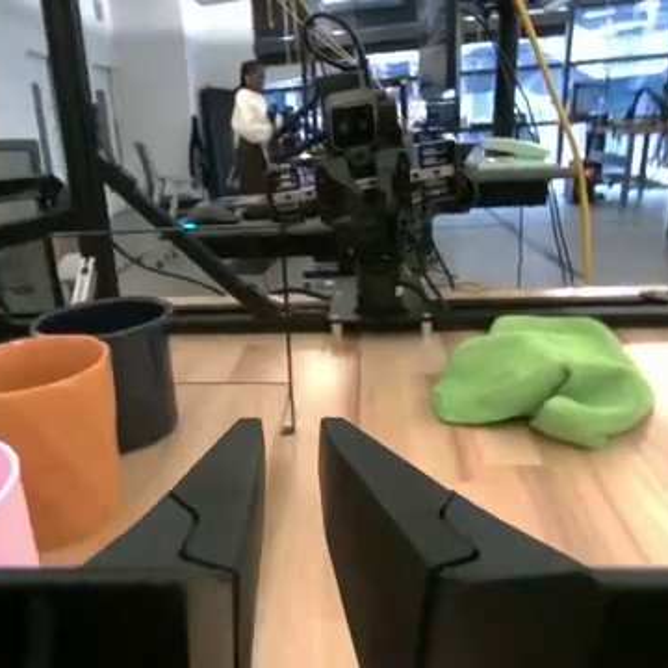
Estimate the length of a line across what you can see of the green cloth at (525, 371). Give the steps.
Actual size ~ 17.1 cm
Edges: (449, 358), (651, 394)
Size in the image = sqrt((651 - 449)**2 + (394 - 358)**2) = 205 px
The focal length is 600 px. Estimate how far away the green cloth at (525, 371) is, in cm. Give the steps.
Depth = focal length * actual size / size in the image = 600 * 17.1 / 205 = 50.0 cm
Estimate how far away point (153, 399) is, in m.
0.42
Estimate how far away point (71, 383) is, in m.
0.29
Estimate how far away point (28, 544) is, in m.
0.23
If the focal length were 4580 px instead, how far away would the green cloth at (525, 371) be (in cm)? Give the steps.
Depth = focal length * actual size / size in the image = 4580 * 17.1 / 205 = 382.0 cm
